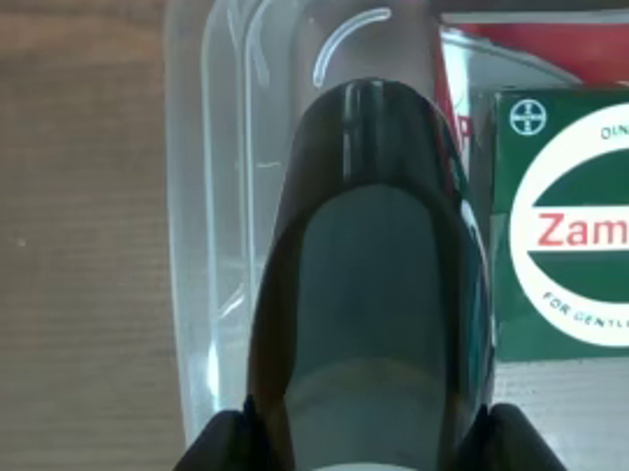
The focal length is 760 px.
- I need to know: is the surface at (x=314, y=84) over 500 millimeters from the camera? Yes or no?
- no
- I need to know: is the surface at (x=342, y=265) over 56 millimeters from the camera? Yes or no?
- yes
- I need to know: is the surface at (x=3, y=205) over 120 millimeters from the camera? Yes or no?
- yes
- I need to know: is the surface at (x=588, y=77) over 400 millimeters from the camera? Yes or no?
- no
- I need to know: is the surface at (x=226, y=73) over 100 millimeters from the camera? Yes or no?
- yes
